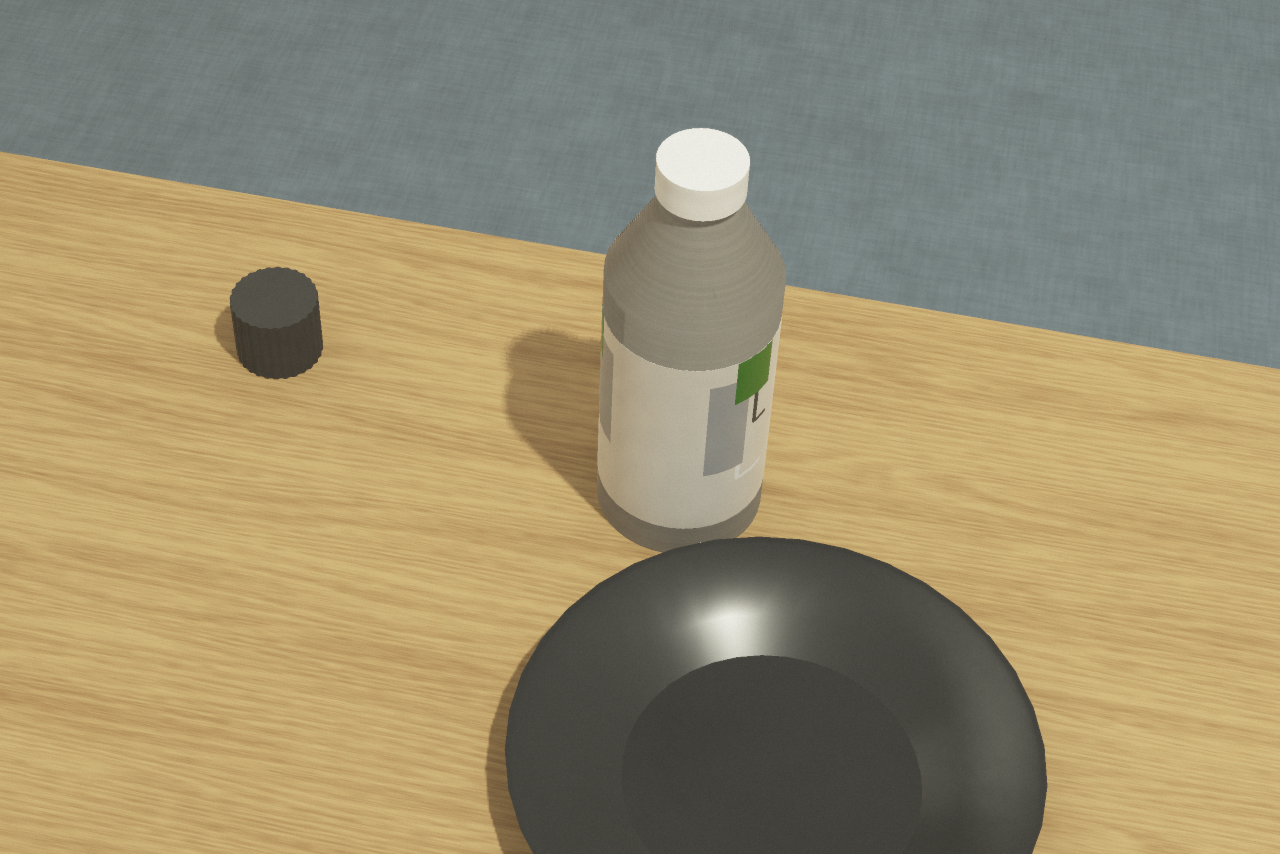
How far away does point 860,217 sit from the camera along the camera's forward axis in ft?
7.107

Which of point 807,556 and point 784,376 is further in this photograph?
point 784,376

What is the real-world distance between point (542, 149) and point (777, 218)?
0.806ft

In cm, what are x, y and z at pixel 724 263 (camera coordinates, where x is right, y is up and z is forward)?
(2.7, 5.3, 72.8)

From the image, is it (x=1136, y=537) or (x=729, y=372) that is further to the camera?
(x=1136, y=537)

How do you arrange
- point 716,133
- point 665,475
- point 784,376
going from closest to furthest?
point 716,133, point 665,475, point 784,376

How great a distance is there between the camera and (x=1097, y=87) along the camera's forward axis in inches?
90.86

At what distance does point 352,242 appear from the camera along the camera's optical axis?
922 mm

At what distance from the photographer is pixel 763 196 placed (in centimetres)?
218.1

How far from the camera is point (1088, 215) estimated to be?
2179 millimetres

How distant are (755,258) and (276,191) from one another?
4.882 feet

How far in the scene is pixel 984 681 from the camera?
76.5cm

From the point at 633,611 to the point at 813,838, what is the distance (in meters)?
0.102

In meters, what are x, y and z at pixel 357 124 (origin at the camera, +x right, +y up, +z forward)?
(-0.280, 0.300, 2.231)

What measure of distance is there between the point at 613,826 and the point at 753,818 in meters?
0.047

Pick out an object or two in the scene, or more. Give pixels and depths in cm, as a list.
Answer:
- bottle [688,352]: 74.0 cm

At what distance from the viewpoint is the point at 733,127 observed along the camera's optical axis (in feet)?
7.373

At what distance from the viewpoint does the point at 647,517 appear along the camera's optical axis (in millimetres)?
808
